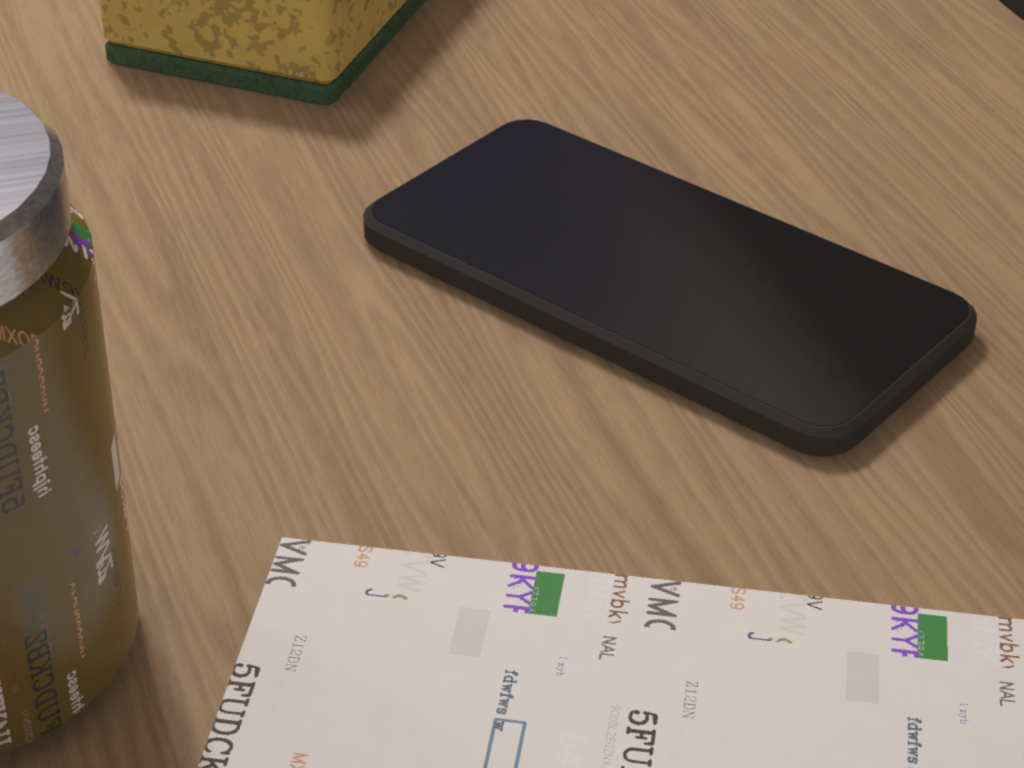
I'm checking: the phone at (676,284) further than 1000 mm from the camera?
=> No
how far past the surface at (622,726) is the surface at (618,224), depth-wise
Answer in millimetres.
=> 124 mm
which one closer to camera, the surface at (989,655) or the surface at (20,309)?
=> The surface at (20,309)
Compute the depth of the surface at (742,724) in camera coordinates. Answer in millimetres.
=> 391 mm
Range to the surface at (451,663)? Answer in millimetres.
=> 403 mm
How far into the scene is the surface at (218,748), counting from the camera? Answer in millimetres.
=> 385 mm
